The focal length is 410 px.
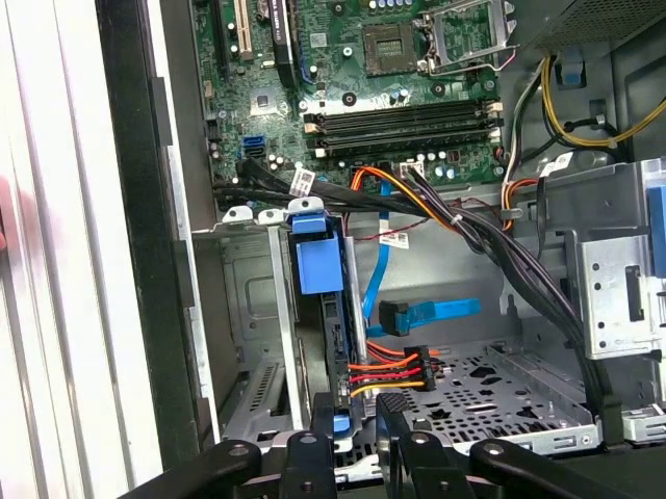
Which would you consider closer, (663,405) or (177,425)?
(177,425)

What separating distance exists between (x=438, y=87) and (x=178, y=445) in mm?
317

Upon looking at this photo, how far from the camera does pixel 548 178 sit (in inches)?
11.03

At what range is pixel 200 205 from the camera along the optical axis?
29.6 centimetres

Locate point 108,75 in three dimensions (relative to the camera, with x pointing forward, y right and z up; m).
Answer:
(0.183, -0.099, 0.080)

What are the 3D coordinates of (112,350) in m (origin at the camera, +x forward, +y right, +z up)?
(0.364, -0.193, -0.086)

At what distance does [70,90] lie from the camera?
35.3cm

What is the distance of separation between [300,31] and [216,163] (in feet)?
0.422

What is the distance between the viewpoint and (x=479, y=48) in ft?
1.115

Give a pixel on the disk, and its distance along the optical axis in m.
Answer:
[316, 265], 0.206 m

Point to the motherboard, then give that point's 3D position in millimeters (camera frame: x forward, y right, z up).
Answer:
(396, 83), at (342, 55, 142)

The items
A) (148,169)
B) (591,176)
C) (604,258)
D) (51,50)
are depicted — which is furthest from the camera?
(51,50)

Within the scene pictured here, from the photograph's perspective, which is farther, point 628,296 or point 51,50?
point 51,50

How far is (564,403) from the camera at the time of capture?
9.44 inches

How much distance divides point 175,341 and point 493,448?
0.141 meters

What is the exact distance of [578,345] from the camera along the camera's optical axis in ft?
0.769

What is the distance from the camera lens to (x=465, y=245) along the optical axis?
0.367 m

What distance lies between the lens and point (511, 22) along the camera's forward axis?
31.5cm

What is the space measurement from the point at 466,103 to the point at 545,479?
0.306 metres
